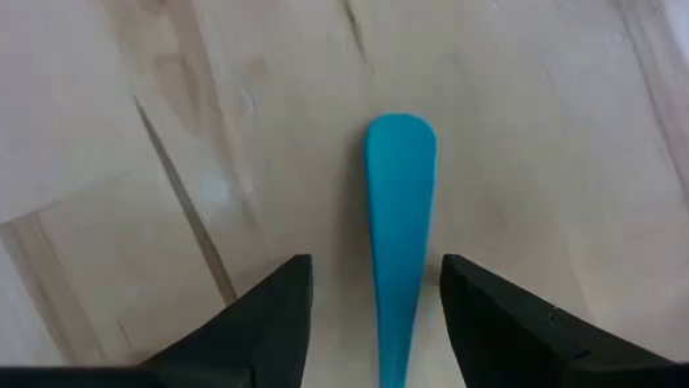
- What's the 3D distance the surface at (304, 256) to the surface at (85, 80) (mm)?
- 65 mm
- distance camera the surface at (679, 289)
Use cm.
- 11.3 cm
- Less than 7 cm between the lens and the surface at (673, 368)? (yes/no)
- Yes
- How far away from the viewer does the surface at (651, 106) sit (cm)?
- 10.8 cm
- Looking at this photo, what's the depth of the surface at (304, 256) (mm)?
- 101 mm
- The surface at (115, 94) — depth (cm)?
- 10.0 cm
